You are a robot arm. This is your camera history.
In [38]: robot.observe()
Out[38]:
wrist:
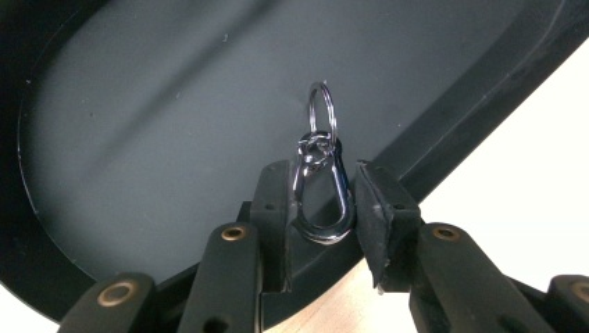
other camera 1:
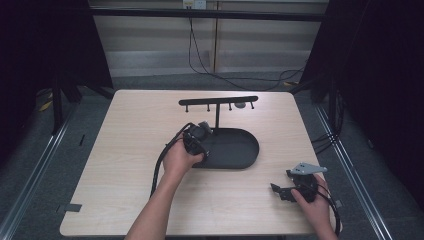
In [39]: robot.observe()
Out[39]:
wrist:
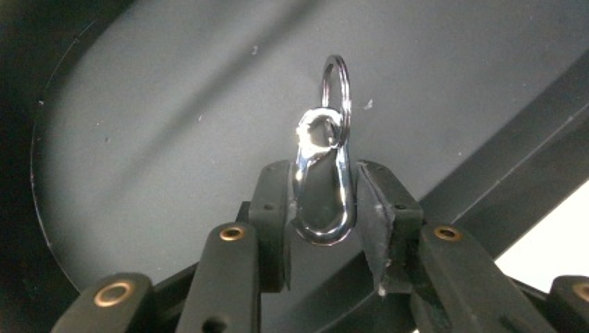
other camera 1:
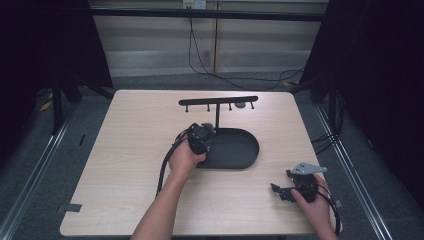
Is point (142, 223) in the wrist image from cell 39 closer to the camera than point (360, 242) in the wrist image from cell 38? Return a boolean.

False

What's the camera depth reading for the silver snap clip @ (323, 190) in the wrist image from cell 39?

95 mm.

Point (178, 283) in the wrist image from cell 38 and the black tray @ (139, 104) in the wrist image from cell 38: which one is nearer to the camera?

Point (178, 283) in the wrist image from cell 38.

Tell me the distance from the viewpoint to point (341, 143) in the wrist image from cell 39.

92 mm.

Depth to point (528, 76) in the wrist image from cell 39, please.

115 mm.

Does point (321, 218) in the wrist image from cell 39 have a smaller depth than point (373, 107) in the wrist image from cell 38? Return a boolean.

True

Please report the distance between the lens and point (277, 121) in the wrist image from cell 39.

115 mm.

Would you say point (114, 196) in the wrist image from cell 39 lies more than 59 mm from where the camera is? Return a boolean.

True

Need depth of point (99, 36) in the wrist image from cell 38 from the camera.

128 mm.

